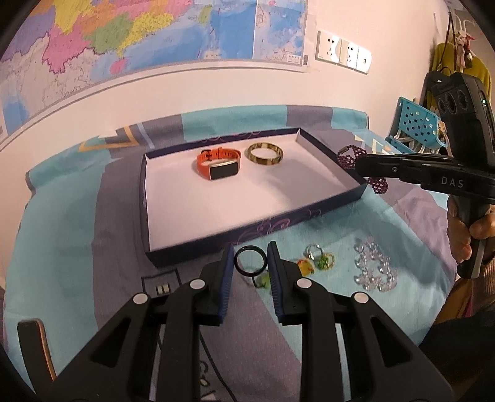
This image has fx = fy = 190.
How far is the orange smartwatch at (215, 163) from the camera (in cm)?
27.8
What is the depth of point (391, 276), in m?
0.168
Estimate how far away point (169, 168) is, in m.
0.283
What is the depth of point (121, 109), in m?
0.290
